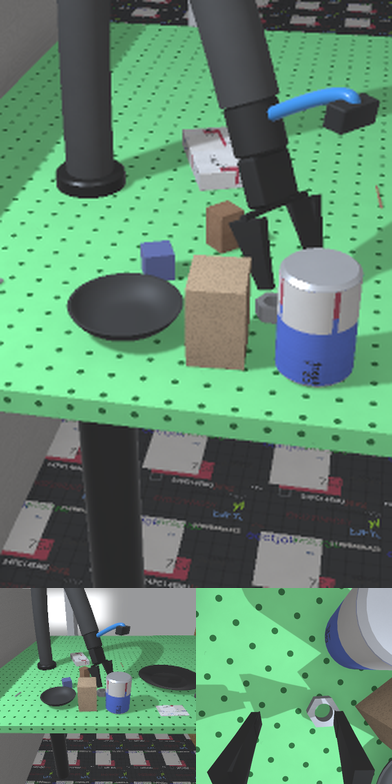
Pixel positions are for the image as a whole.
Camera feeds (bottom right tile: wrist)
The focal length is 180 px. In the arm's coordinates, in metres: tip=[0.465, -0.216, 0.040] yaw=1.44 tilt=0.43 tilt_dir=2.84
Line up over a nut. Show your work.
Nut: at (326, 719)
Where the gripper would land: (296, 709)
Offset right in the picture ≈ 0.033 m
Offset up in the picture ≈ -0.009 m
Picture right, in the arm's axes = (cos(yaw), sin(yaw)) = (cos(1.44), sin(1.44)) = (0.130, 0.991)
Picture up, in the arm's axes = (-sin(yaw), cos(yaw)) = (-0.991, 0.130)
Move = offset right × picture right + offset up × picture up = 0.033 × (0.130, 0.991) + (-0.009) × (-0.991, 0.130) = (0.013, 0.032) m
Target = tip + move = (0.465, -0.216) + (0.013, 0.032) = (0.478, -0.184) m
Length of the move = √(0.013² + 0.032²) = 0.035 m
Lined up already (within 0.02 m)? 0.035 ≥ 0.02, so no
